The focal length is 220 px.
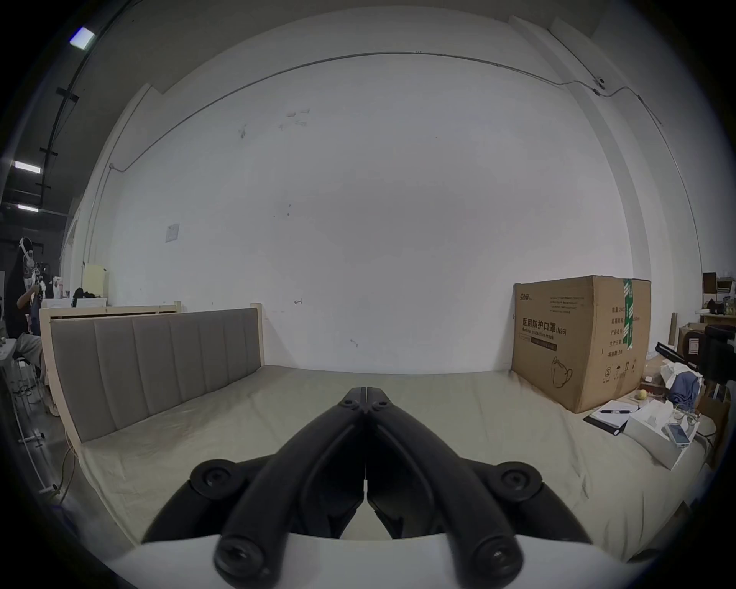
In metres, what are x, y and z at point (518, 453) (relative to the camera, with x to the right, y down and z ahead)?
(0.396, 0.419, 0.383)

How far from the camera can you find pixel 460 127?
1.11 metres

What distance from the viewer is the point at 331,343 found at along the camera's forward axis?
120.7 cm

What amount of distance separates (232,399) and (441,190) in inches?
58.70

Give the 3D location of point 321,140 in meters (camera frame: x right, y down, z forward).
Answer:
(-0.324, -1.065, 1.236)

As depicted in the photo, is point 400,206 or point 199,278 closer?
point 400,206

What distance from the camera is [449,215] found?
1131 mm

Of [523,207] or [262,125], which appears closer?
[523,207]

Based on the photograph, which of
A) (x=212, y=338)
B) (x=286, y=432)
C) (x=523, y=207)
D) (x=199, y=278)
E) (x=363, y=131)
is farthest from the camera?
(x=199, y=278)

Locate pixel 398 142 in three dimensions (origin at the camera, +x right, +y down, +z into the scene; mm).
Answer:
(195, -986, 1169)

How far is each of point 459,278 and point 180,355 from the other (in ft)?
4.48

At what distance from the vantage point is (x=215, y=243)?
1326mm

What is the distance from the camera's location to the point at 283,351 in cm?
124.3

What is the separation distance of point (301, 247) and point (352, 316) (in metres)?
0.51

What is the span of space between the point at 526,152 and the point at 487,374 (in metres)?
1.50

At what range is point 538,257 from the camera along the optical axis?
104.8cm

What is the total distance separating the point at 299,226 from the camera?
124.1cm

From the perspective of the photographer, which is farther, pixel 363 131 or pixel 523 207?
pixel 363 131

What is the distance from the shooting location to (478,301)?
3.630 ft

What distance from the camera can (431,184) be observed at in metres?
1.14

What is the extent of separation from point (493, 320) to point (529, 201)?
2.657ft

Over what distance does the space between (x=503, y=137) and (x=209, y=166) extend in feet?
7.79

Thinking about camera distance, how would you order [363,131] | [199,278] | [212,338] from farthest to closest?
[199,278] > [363,131] > [212,338]
